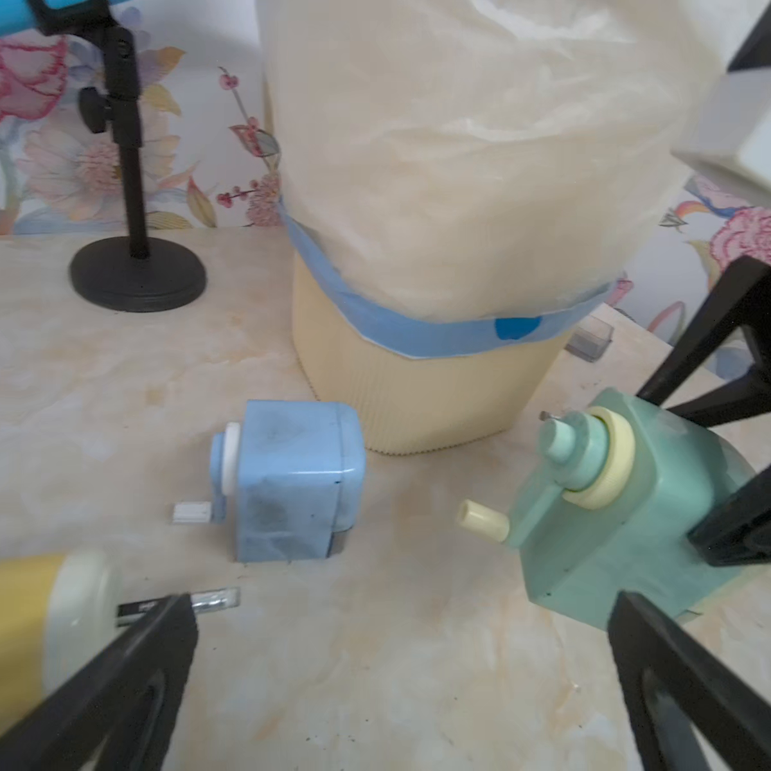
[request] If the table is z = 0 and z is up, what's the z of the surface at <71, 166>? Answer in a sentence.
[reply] Its height is 62 millimetres.
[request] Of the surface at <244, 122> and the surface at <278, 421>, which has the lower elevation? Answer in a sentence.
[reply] It's the surface at <278, 421>.
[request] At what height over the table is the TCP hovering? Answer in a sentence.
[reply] The drop is 150 millimetres.
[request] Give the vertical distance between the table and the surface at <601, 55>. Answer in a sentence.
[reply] It's 254 millimetres up.
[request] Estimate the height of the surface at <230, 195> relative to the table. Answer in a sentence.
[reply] Its height is 38 millimetres.
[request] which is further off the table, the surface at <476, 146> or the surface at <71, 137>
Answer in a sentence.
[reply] It's the surface at <476, 146>.
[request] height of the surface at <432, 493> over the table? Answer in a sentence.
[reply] It's 0 millimetres up.
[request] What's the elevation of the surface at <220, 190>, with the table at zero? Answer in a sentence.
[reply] Its height is 43 millimetres.
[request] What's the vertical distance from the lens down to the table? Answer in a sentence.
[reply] The camera is at 245 millimetres.
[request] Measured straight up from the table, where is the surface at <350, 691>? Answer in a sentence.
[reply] It's 0 millimetres up.
